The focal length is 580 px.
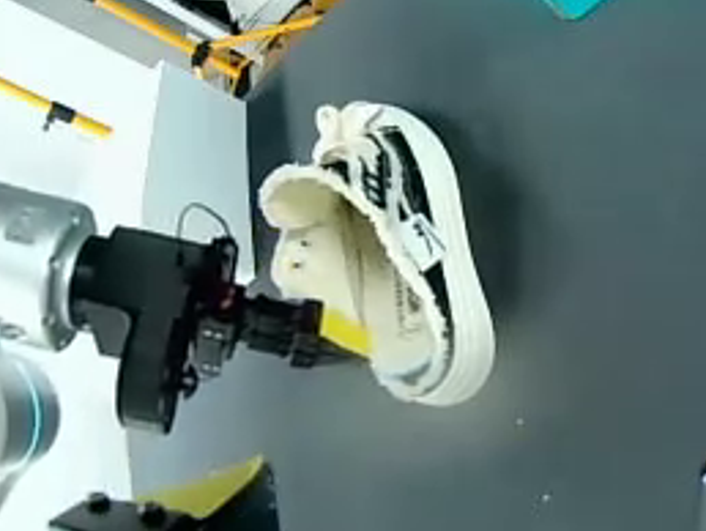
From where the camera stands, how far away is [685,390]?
265 millimetres

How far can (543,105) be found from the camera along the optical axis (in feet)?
1.286

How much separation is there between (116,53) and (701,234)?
2.435 meters

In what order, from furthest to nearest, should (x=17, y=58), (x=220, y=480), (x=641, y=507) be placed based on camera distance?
(x=17, y=58) > (x=641, y=507) > (x=220, y=480)

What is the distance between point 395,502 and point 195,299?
0.201 meters

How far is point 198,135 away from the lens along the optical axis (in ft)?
2.184

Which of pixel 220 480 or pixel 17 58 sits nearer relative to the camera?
pixel 220 480

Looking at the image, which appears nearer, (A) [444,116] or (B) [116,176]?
(A) [444,116]

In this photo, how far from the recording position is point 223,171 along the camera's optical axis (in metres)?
0.668

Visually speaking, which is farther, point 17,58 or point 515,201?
point 17,58

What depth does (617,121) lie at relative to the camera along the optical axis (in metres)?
0.341

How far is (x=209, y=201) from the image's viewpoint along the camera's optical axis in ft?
2.047

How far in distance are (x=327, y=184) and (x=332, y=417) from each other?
0.644ft

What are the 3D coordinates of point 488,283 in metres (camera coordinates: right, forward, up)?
(0.091, 0.384, -0.012)

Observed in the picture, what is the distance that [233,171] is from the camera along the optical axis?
68.1cm

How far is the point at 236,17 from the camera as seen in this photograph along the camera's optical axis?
8.600 feet

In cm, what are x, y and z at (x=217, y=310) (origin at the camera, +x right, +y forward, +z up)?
(-8.3, 34.4, -2.7)

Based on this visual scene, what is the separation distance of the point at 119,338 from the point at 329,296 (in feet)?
0.466

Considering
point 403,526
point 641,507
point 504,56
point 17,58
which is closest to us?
point 641,507

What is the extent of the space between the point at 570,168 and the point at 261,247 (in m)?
0.362

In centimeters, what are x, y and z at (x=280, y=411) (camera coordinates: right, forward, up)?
(-7.0, 52.1, -13.3)

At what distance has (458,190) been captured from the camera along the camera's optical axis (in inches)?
15.66

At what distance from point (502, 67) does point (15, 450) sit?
47.4cm
